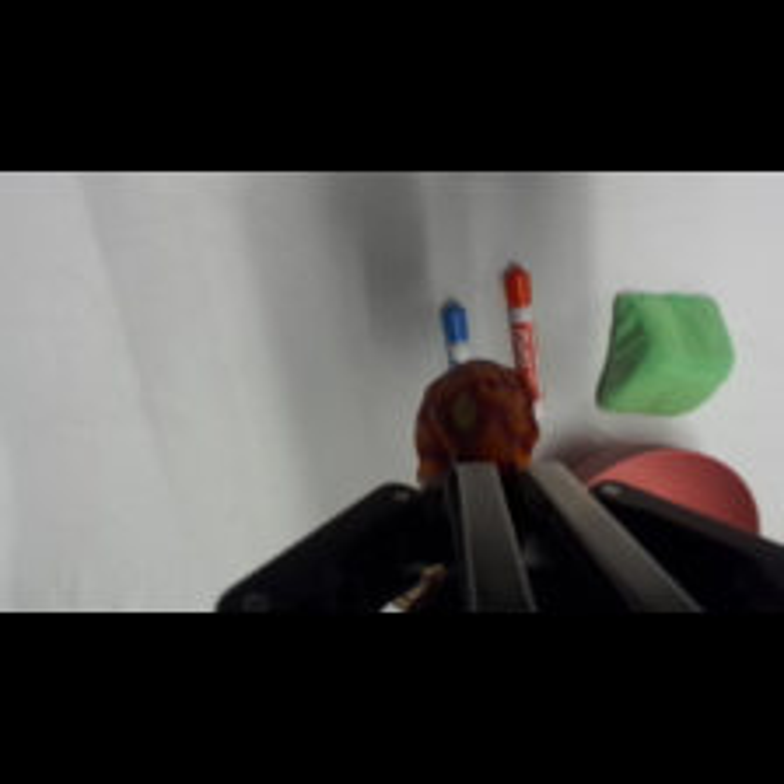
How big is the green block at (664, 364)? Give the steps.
True size ≈ 9.5 cm
Edge pixels: (662, 415), (669, 296)
Size in pixels = √((669 − 662)² + (415 − 296)²) = 119 px
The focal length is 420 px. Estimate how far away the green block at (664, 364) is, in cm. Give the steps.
Distance = focal length × true size ÷ size in pixels = 420 × 9.5 ÷ 119 = 33.5 cm
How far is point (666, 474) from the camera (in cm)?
36.7
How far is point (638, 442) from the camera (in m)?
0.377
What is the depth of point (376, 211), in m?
0.316
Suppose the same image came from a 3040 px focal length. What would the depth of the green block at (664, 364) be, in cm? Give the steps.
Distance = focal length × true size ÷ size in pixels = 3040 × 9.5 ÷ 119 = 242.7 cm
